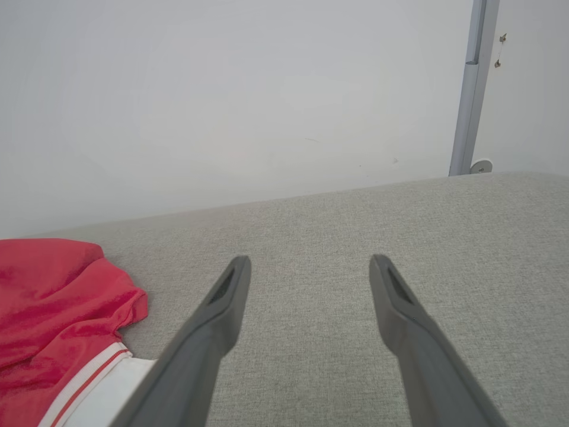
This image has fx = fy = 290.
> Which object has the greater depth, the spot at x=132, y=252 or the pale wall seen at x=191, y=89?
That's the pale wall seen at x=191, y=89.
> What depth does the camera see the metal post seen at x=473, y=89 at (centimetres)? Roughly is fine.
About 50cm.
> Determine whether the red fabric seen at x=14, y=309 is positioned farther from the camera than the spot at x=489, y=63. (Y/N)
N.
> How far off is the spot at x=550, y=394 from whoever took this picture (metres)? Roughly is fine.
The depth is 0.17m.
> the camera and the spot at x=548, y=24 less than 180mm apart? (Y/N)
N.
